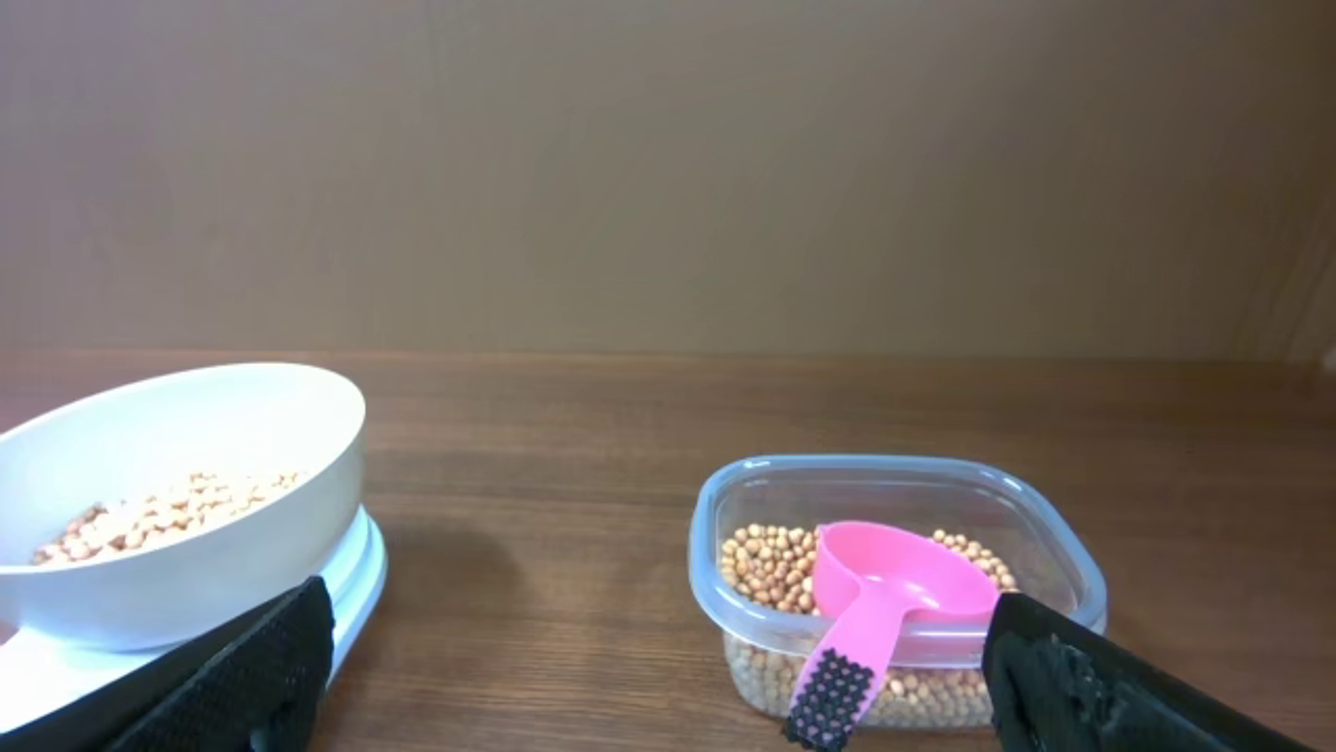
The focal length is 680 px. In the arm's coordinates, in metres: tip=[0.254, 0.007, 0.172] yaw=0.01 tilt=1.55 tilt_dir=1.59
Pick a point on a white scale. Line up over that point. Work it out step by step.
White scale: at (53, 671)
Going straight down, the gripper lands: below the image
Gap right in the image ≈ -0.259 m
Gap up in the image ≈ 0.127 m
Image right, in the arm's axes = (cos(yaw), sin(yaw)) = (cos(0.01), sin(0.01)) = (1.000, 0.010)
Image up, in the arm's axes = (-sin(yaw), cos(yaw)) = (-0.010, 1.000)
Move = gap right × image right + gap up × image up = -0.259 × (1.000, 0.010) + 0.127 × (-0.010, 1.000) = (-0.260, 0.124) m
Target = tip + move = (0.254, 0.007) + (-0.260, 0.124) = (-0.006, 0.131) m
Distance to move = √((-0.260)² + 0.124²) = 0.288 m
Lined up before moving (within 0.02 m)? 0.288 ≥ 0.02, so no
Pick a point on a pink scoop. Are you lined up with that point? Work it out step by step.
Pink scoop: at (869, 598)
Going straight down, the gripper lands: below the image
Gap right in the image ≈ 0.073 m
Gap up in the image ≈ 0.119 m
Image right, in the arm's axes = (cos(yaw), sin(yaw)) = (cos(0.01), sin(0.01)) = (1.000, 0.010)
Image up, in the arm's axes = (-sin(yaw), cos(yaw)) = (-0.010, 1.000)
Move = gap right × image right + gap up × image up = 0.073 × (1.000, 0.010) + 0.119 × (-0.010, 1.000) = (0.072, 0.120) m
Target = tip + move = (0.254, 0.007) + (0.072, 0.120) = (0.326, 0.127) m
Distance to move = √(0.072² + 0.120²) = 0.140 m
Lined up (within 0.02 m)? 0.140 ≥ 0.02, so no
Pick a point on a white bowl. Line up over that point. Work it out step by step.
White bowl: at (257, 416)
Going straight down, the gripper lands: below the image
Gap right in the image ≈ -0.232 m
Gap up in the image ≈ 0.259 m
Image right, in the arm's axes = (cos(yaw), sin(yaw)) = (cos(0.01), sin(0.01)) = (1.000, 0.010)
Image up, in the arm's axes = (-sin(yaw), cos(yaw)) = (-0.010, 1.000)
Move = gap right × image right + gap up × image up = -0.232 × (1.000, 0.010) + 0.259 × (-0.010, 1.000) = (-0.235, 0.257) m
Target = tip + move = (0.254, 0.007) + (-0.235, 0.257) = (0.019, 0.264) m
Distance to move = √((-0.235)² + 0.257²) = 0.348 m
Lined up before moving (within 0.02 m)? 0.348 ≥ 0.02, so no
